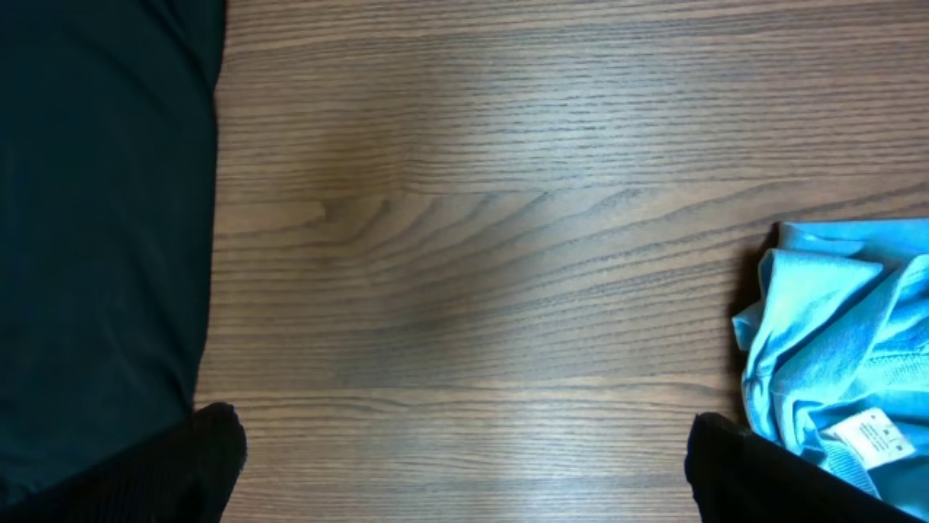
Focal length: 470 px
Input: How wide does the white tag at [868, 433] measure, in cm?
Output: 4 cm
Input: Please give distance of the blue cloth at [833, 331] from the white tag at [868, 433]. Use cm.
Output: 8 cm
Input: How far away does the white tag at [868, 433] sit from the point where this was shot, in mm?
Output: 289 mm
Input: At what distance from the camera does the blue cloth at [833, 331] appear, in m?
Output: 0.27 m
